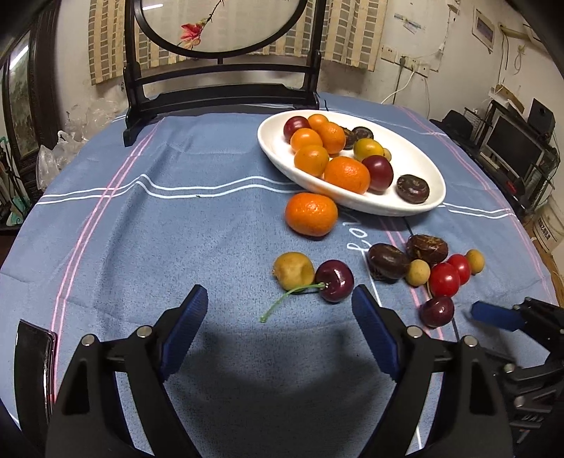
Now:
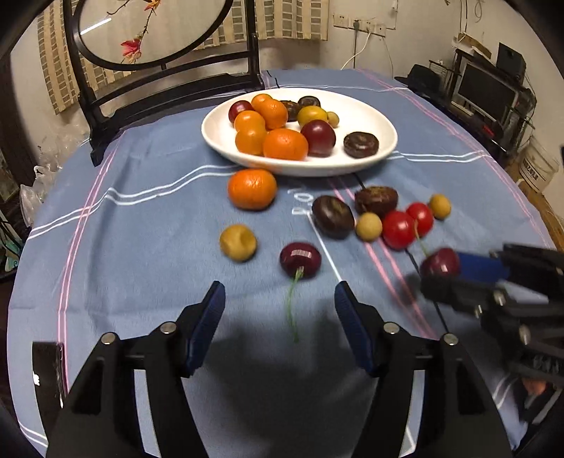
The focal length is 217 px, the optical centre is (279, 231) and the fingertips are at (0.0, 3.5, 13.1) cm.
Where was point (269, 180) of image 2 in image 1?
[333, 209]
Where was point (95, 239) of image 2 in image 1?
[117, 229]
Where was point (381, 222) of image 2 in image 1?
[429, 271]
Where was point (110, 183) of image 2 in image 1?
[144, 169]
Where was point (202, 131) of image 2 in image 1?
[259, 139]
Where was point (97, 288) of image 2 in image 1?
[111, 288]
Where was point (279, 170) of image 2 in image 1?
[339, 200]
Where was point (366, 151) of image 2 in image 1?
[418, 197]
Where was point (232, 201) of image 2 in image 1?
[288, 223]
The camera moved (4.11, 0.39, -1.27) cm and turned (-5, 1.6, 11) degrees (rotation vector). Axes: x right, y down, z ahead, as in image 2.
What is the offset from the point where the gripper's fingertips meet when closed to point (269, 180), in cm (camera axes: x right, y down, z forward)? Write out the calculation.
Match in image 1: (333, 209)
Lens distortion: small
With the camera's turn undone = (333, 209) rotated by (5, -1.6, -11) degrees = (320, 180)
Parallax in x = 320 - 269 = 51 px
Pixels from centre = 320 - 279 = 41 px
Depth = (focal length · move right - pixels from centre · move ahead) / parallax = (217 · 4.11 - 41 · (-1.27)) / 51 = (891.87 - (-52.07)) / 51 = 943.94 / 51 = 18.5 cm
Right of the camera ≈ -0.9 cm
Down from the camera ≈ -4.5 cm
From the fingertips = (right, down, depth) - fingertips = (-0.9, -4.5, 18.5) - (0.0, 3.5, 13.1) = (-0.9, -8.0, 5.4) cm
Between the fingers? no
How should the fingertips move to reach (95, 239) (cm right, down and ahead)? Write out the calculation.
Match in image 1: (117, 229)
Lens distortion: too large to triangulate
Depth ≈ 16.2 cm
Right of the camera ≈ -18.7 cm
Down from the camera ≈ 0.8 cm
From the fingertips = (right, down, depth) - fingertips = (-18.7, 0.8, 16.2) - (0.0, 3.5, 13.1) = (-18.7, -2.7, 3.1) cm
Between the fingers? no
